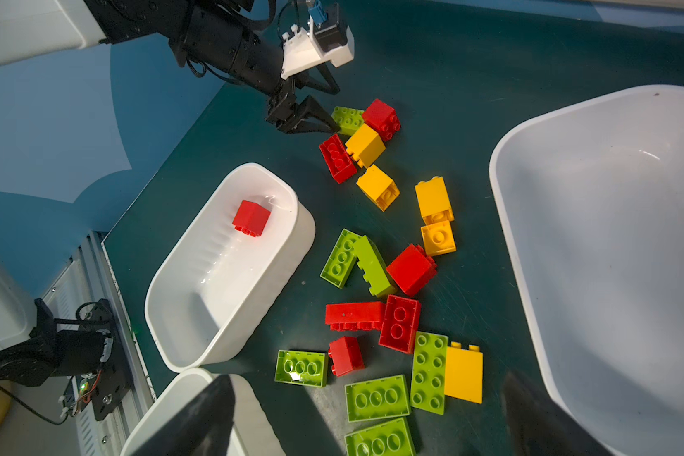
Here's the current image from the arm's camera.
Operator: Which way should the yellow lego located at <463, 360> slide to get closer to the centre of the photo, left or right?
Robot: left
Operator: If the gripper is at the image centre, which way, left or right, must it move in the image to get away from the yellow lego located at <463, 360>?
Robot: left
